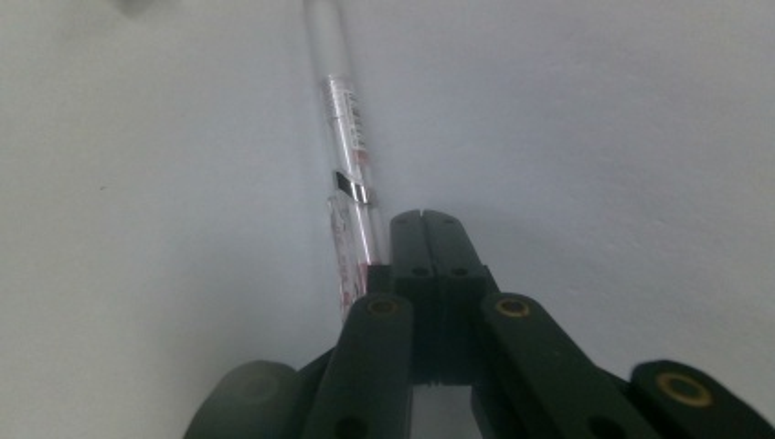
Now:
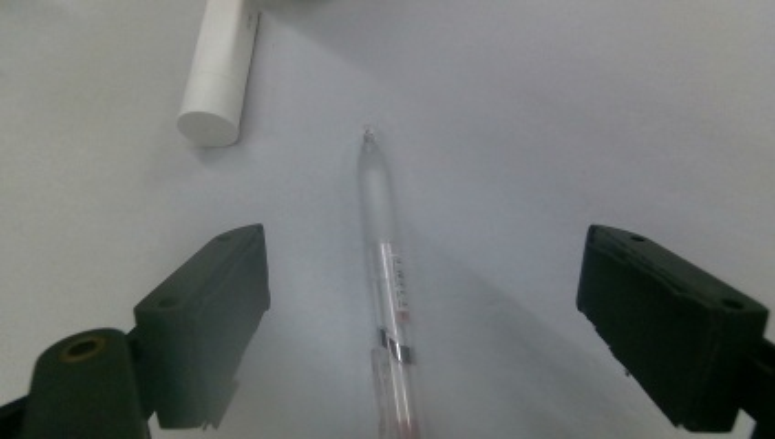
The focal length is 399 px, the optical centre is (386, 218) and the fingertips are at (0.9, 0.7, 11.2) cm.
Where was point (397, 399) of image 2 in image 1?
[358, 242]
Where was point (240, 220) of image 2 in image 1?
[173, 75]
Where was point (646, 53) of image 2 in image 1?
out of view
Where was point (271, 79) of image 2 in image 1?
out of view
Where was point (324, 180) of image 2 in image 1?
[266, 21]
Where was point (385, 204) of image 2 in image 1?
[336, 38]
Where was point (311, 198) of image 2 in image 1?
[253, 43]
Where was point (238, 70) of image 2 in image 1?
out of view
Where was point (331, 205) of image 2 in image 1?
[275, 48]
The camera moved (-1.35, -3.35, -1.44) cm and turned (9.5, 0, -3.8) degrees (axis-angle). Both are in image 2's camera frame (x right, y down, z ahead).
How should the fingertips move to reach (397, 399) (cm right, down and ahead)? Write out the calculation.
Match in image 1: (358, 242)
Lens distortion: small
Corrected for the turn = (358, 242) rotated by (-9.5, 0, 3.8) degrees = (354, 308)
Parallax in y = 308 - 399 = -91 px
Pixels from centre = 308 - 218 = 90 px
Depth = (focal length · move down - pixels from centre · move ahead) / parallax = (399 · (-3.35) - 90 · (-1.44)) / (-91) = (-1336.65 - (-129.6)) / (-91) = -1207.05 / (-91) = 13.3 cm
Right of the camera = (x - centre x) · depth / focal length = (397 - 386) · 13.3 / 399 = 0.4 cm
Down from the camera = (y - centre y) · depth / focal length = (399 - 218) · 13.3 / 399 = 6.0 cm
Offset = (right, down, depth) - fingertips = (0.4, 6.0, 13.3) - (0.9, 0.7, 11.2) = (-0.5, 5.3, 2.1) cm
Between the fingers? no
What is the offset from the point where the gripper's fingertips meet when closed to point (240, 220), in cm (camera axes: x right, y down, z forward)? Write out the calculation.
Match in image 1: (173, 75)
Lens distortion: small
Corrected for the turn = (173, 75) rotated by (-9.5, 0, 3.8) degrees = (190, 133)
Parallax in y = 133 - 220 = -87 px
Pixels from centre = 133 - 218 = -85 px
Depth = (focal length · move down - pixels from centre · move ahead) / parallax = (399 · (-3.35) - (-85) · (-1.44)) / (-87) = (-1336.65 - 122.4) / (-87) = -1459.05 / (-87) = 16.8 cm
Right of the camera = (x - centre x) · depth / focal length = (240 - 386) · 16.8 / 399 = -6.1 cm
Down from the camera = (y - centre y) · depth / focal length = (220 - 218) · 16.8 / 399 = 0.1 cm
Offset = (right, down, depth) - fingertips = (-6.1, 0.1, 16.8) - (0.9, 0.7, 11.2) = (-7.0, -0.6, 5.6) cm
Between the fingers? no
